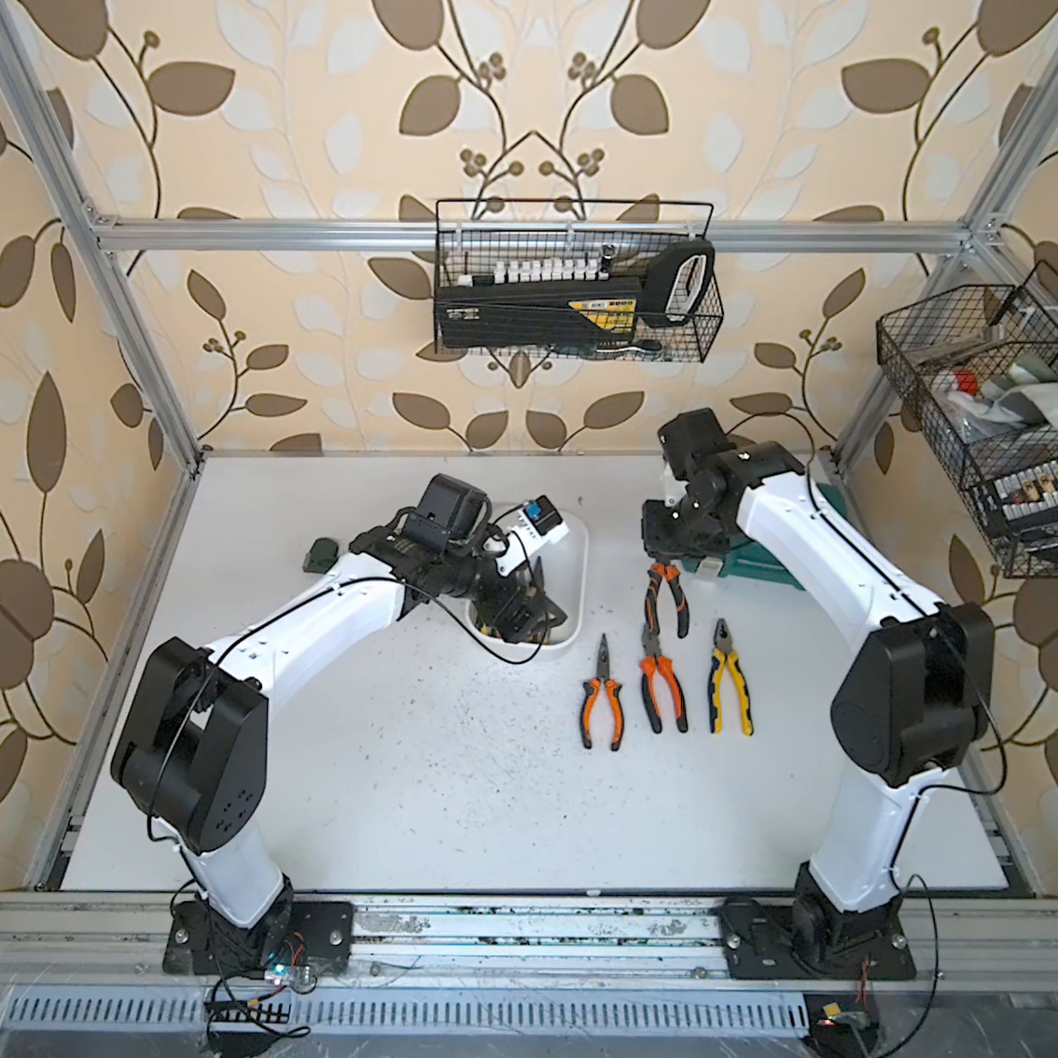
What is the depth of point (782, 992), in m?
0.724
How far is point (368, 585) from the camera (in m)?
0.592
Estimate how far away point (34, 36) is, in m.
0.777
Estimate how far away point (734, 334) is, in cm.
107.3
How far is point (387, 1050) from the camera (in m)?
0.696
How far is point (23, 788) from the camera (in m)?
0.833
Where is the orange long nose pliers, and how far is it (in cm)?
(592, 686), 93.7 cm
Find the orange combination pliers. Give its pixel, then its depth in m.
(653, 661), 0.962 m
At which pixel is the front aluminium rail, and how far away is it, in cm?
(40, 944), 76.4 cm
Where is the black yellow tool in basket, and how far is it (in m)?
(621, 298), 0.825 m
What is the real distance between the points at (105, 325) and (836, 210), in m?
1.048
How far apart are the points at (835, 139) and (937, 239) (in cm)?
21.6
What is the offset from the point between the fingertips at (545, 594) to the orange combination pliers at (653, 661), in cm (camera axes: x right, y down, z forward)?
16.4, 10.5, 12.2
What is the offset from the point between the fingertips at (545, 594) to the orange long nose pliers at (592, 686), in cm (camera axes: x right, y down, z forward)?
7.5, 13.5, 9.8
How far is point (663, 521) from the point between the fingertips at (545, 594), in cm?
16.7
